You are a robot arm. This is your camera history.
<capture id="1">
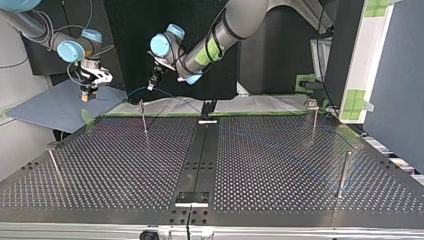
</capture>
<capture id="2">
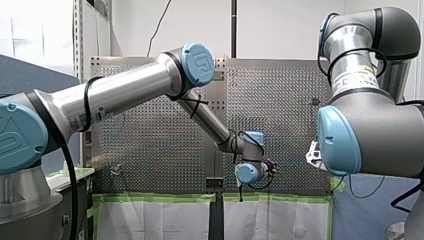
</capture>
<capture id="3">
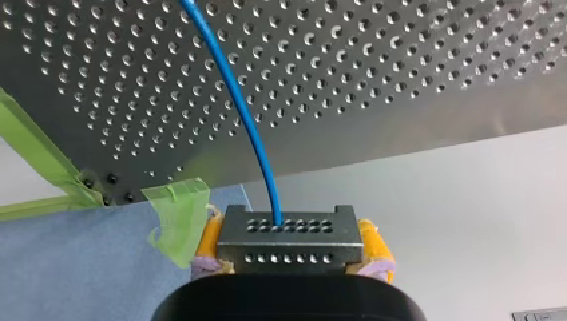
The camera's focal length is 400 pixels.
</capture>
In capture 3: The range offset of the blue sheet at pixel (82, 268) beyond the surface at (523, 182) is 9.9 centimetres.
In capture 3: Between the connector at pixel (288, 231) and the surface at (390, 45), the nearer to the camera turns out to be the connector at pixel (288, 231).
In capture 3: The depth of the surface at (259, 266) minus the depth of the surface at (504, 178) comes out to -34.6 centimetres.
